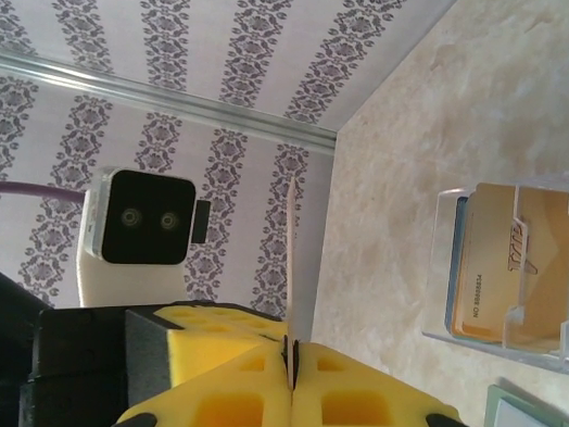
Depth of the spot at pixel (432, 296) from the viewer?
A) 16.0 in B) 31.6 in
A
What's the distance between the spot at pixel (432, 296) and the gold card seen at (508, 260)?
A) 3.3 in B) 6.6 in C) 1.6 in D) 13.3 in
B
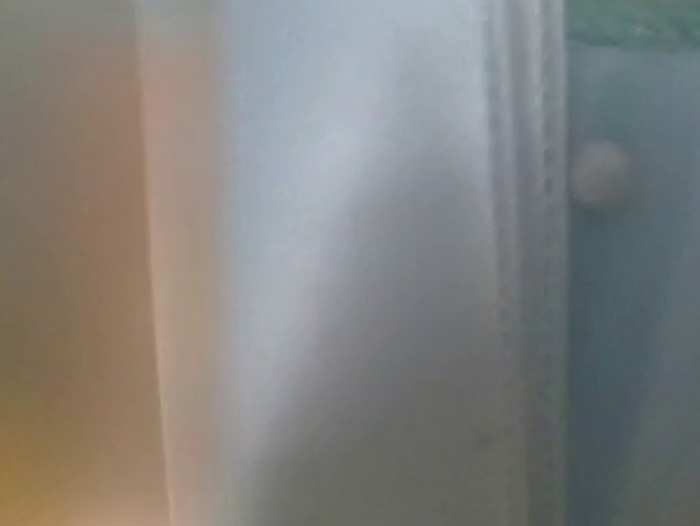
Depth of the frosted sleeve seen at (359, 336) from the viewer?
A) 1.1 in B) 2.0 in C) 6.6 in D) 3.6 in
D
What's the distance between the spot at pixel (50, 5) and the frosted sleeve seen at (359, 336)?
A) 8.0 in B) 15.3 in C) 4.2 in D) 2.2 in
D
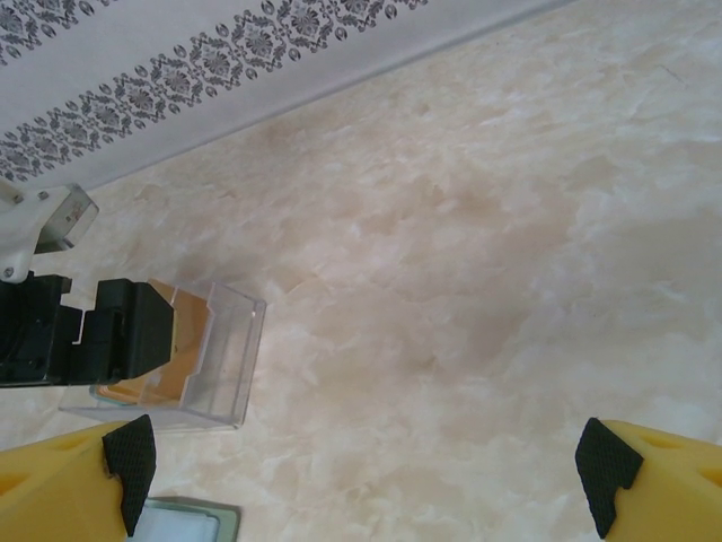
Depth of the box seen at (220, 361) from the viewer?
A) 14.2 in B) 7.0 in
A
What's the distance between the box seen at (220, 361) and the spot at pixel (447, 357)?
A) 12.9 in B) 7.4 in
B
